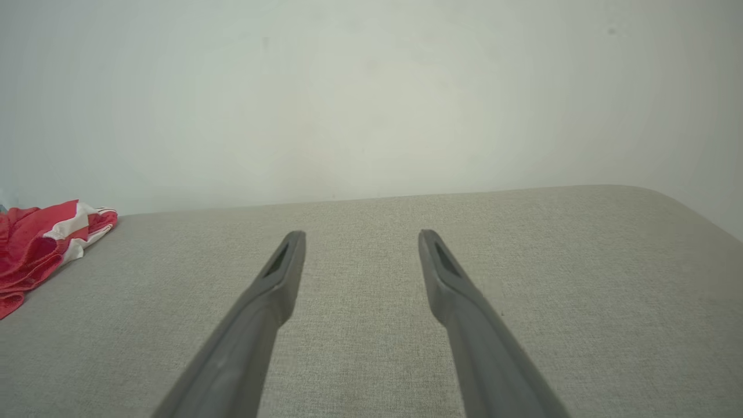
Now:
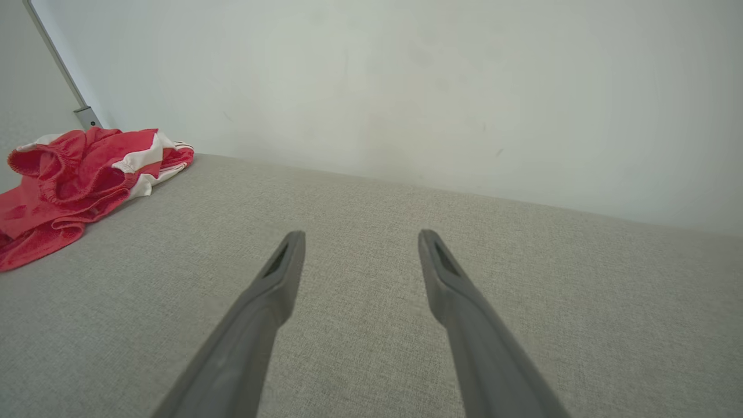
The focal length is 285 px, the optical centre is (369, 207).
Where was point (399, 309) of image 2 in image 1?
[304, 280]
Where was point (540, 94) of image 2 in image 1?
[398, 117]
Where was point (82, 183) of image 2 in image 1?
[14, 258]
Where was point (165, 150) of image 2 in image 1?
[89, 216]
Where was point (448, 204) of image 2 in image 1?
[343, 208]
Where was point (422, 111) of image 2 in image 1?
[318, 144]
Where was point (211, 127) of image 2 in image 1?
[129, 191]
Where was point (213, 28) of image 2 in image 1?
[120, 103]
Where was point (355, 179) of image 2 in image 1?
[270, 206]
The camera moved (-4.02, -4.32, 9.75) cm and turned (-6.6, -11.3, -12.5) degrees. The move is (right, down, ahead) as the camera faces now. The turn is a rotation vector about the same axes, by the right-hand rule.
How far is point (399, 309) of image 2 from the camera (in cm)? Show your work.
In image 1: (304, 280)
Lens distortion: small
Corrected for the turn = (304, 280) rotated by (6.6, 11.3, 12.5) degrees = (352, 235)
Disparity in y = 235 - 309 = -74 px
Pixels from centre = 235 - 207 = 28 px
Depth = (focal length * move down - pixels from centre * move ahead) / disparity = (285 * (-4.32) - 28 * 9.75) / (-74) = (-1231.2 - 273) / (-74) = -1504.2 / (-74) = 20.3 cm
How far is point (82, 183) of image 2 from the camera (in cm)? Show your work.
In image 1: (14, 258)
Lens distortion: too large to triangulate
Depth by eye ~ 33.1 cm
